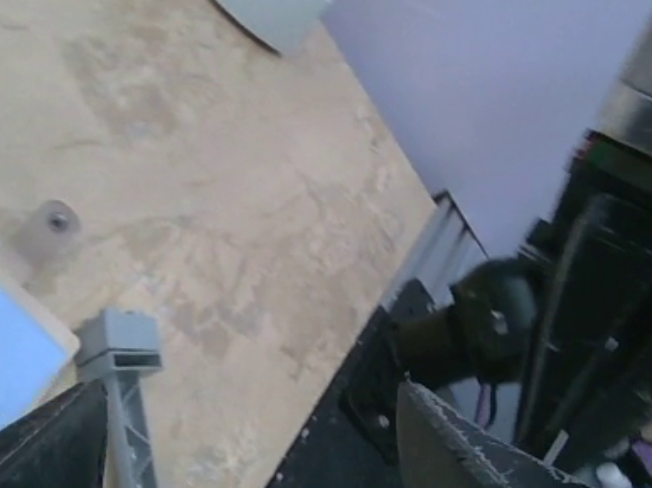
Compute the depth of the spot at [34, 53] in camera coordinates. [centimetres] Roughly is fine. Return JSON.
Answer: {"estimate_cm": 39}
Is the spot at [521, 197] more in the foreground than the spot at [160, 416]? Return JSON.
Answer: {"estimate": false}
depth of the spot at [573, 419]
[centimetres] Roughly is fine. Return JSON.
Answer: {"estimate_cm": 20}
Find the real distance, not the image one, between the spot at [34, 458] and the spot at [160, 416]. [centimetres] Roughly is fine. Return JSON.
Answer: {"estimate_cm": 27}
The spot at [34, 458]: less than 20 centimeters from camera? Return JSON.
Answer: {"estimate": true}
